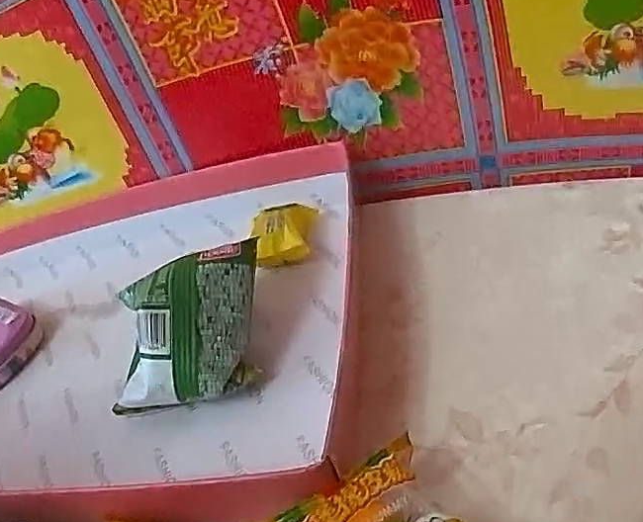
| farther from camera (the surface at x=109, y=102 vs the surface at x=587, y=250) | the surface at x=109, y=102 |
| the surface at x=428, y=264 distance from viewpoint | 24.5 cm |
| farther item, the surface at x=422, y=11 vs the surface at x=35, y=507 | the surface at x=422, y=11 |
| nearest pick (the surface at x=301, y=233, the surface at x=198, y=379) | the surface at x=198, y=379 |
